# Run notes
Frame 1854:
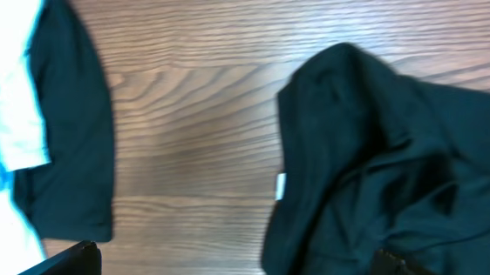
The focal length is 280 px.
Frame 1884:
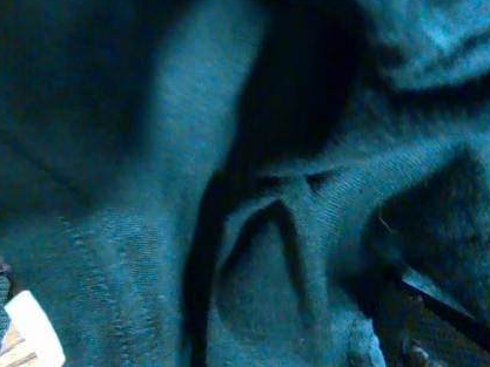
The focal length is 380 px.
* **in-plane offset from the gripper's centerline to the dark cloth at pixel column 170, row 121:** left: 0.5 cm, up: 4.2 cm
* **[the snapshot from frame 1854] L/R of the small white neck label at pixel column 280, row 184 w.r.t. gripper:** right
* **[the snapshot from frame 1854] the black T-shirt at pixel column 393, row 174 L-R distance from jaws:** right: 13.5 cm
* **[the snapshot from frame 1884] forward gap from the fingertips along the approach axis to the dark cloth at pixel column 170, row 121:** 0.9 cm
